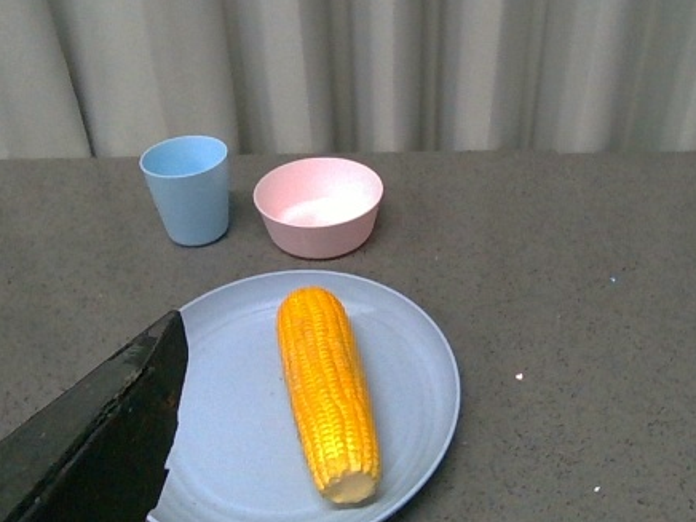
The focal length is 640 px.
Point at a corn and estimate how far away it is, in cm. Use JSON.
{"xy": [328, 391], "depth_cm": 37.8}
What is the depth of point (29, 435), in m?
0.071
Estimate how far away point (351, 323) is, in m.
0.478
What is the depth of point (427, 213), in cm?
63.3
